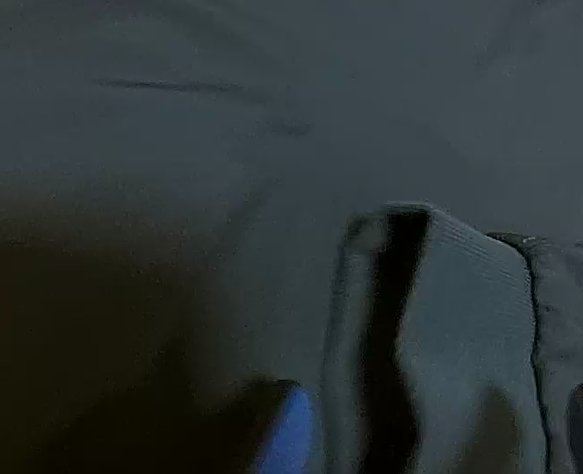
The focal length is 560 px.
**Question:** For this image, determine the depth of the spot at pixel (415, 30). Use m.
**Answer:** 0.189 m.

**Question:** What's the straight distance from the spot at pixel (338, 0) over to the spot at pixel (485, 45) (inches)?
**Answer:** 2.8 in.

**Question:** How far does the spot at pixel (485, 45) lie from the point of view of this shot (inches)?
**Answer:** 8.2 in.

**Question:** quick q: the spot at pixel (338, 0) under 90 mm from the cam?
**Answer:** No.

